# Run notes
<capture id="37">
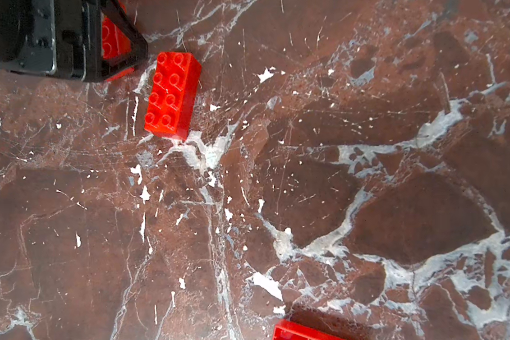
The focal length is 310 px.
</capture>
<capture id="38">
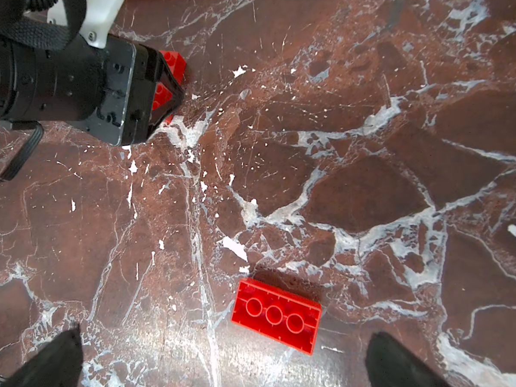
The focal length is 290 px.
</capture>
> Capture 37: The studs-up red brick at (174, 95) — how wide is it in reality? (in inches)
1.4 inches
